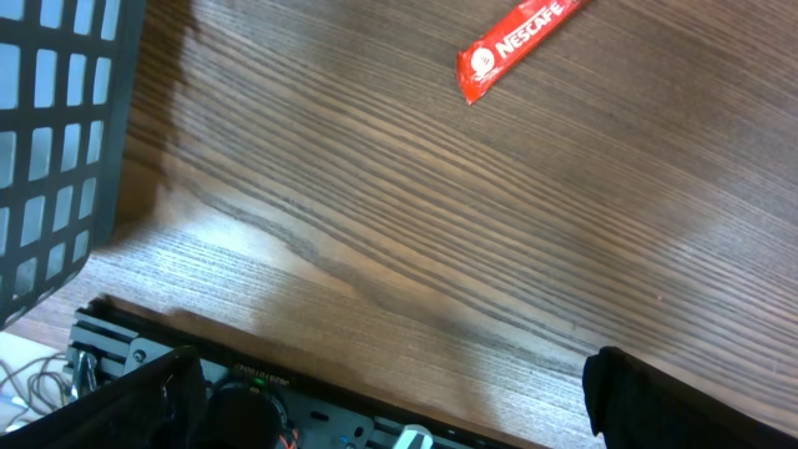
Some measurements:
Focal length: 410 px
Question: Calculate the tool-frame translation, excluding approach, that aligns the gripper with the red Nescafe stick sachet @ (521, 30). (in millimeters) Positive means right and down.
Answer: [79, -70]

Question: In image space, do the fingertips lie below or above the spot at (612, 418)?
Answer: above

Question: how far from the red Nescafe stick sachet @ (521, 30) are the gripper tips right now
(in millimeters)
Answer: 246

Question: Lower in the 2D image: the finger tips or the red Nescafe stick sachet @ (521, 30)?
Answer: the finger tips

